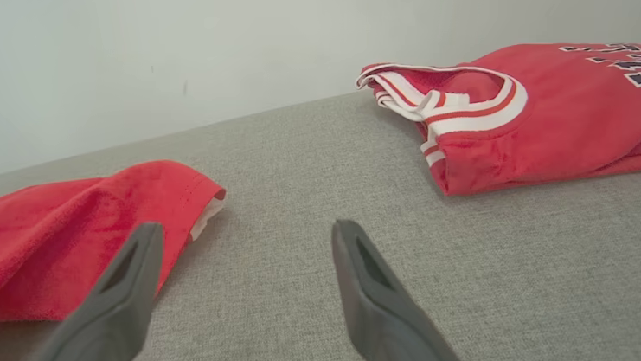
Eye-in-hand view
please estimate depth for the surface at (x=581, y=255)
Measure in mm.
207 millimetres.
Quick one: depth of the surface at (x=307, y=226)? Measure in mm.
245 millimetres.
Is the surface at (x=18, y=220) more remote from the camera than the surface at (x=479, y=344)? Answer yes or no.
Yes.
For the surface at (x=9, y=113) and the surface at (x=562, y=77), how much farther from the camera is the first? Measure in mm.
253 millimetres.
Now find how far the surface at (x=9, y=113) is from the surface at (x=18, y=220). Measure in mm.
430 millimetres.
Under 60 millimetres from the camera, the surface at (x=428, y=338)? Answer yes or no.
No.
